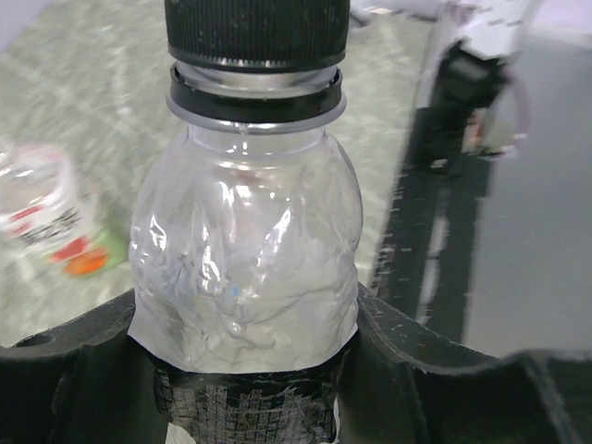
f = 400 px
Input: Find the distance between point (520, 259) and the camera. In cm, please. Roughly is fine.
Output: Roughly 53 cm
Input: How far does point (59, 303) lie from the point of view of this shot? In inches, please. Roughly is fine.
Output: Roughly 19 in
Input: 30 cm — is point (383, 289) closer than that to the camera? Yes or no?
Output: No
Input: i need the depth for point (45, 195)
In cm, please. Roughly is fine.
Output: Roughly 35 cm
